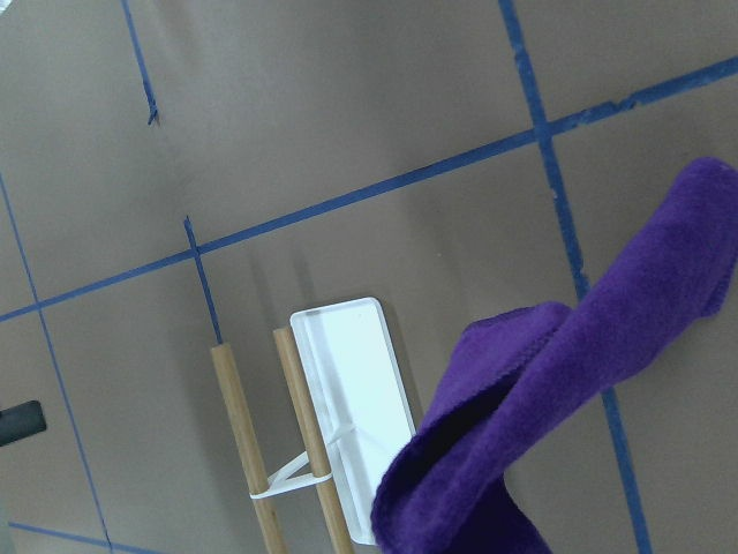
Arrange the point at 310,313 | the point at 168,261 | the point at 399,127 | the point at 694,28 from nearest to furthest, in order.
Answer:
the point at 694,28 → the point at 399,127 → the point at 310,313 → the point at 168,261

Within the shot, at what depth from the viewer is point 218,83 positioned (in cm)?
54.3

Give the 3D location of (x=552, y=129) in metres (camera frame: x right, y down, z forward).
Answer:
(0.129, -0.103, 0.377)

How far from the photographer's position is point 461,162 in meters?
0.419

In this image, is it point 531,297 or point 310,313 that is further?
point 310,313

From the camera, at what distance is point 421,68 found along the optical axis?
16.61 inches

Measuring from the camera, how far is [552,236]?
1.283 feet

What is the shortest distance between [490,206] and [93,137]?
0.532 metres

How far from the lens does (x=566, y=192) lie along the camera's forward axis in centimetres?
38.0

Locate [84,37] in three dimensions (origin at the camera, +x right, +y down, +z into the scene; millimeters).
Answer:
(-350, -292, 652)

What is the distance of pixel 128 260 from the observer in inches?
27.04

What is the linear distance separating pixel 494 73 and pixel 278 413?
407mm

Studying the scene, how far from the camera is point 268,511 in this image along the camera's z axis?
0.429 meters

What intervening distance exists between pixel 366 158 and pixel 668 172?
23.3cm

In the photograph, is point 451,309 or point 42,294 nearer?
point 451,309

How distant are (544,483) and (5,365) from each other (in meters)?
0.961

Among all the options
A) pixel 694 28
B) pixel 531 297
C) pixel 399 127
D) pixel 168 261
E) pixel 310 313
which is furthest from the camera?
pixel 168 261

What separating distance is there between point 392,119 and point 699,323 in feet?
0.893

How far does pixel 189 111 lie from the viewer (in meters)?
0.574

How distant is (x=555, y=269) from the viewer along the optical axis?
39.5 centimetres

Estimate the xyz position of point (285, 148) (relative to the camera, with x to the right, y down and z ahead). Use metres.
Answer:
(-0.082, -0.122, 0.512)

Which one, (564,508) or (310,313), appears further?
(310,313)

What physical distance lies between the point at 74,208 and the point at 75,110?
132 mm
